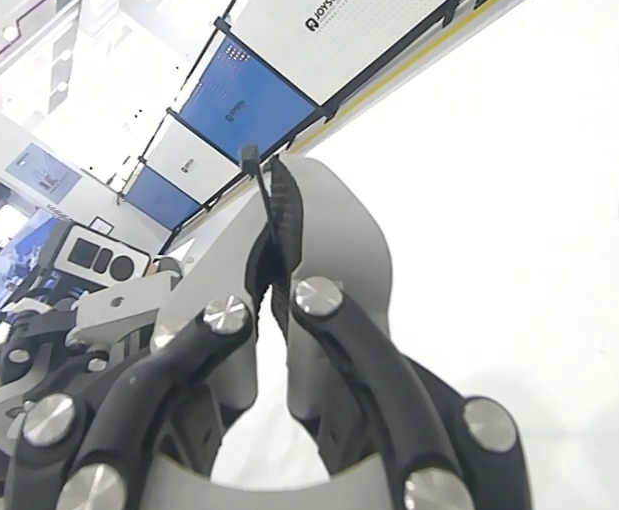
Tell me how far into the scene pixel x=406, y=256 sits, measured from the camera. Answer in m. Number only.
0.34
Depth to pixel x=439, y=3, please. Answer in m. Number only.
2.25
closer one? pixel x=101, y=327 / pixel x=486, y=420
pixel x=486, y=420
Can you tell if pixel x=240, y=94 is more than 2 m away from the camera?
yes
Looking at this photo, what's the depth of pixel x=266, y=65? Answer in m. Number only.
3.02
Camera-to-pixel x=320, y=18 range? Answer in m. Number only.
2.55
